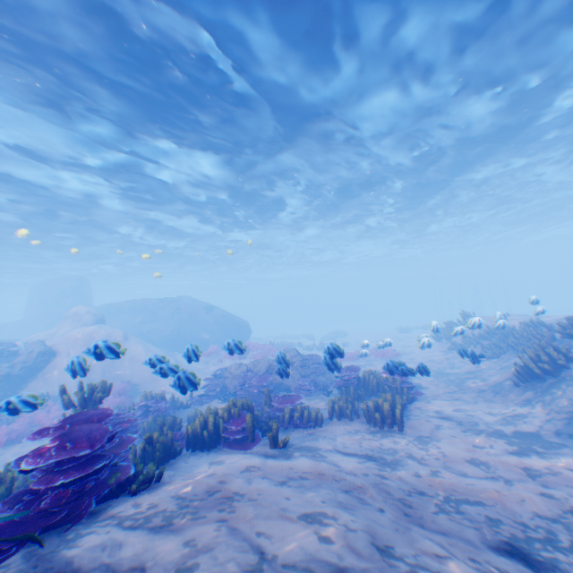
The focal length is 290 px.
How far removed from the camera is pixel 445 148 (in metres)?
17.7

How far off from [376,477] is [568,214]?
1892 inches

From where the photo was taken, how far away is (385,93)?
12.6 meters

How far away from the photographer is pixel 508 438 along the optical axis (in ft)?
22.5

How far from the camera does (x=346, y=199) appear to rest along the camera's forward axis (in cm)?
2422

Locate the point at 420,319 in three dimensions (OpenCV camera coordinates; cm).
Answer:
(2875, 702, 6153)

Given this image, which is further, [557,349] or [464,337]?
[464,337]

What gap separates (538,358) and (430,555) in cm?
897

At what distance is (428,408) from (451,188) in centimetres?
2138

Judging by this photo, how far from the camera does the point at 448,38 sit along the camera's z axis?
404 inches

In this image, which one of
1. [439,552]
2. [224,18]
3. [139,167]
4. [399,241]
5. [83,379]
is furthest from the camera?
[399,241]

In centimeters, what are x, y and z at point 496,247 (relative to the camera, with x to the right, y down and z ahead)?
(4113, -763, 5612)

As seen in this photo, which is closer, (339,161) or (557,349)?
(557,349)

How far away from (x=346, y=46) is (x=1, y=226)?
2794 cm

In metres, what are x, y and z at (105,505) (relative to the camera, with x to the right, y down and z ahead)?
(-2.45, 2.96, 3.88)

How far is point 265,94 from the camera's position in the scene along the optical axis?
12023 millimetres

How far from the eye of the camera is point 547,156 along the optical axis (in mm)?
20062

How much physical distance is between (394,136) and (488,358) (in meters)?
12.5

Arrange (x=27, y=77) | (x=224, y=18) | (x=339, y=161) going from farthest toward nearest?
(x=339, y=161) > (x=27, y=77) > (x=224, y=18)

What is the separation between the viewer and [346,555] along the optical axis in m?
2.59

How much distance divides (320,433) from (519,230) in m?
50.4

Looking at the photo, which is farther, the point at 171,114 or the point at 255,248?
the point at 255,248

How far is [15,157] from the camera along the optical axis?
1446 centimetres
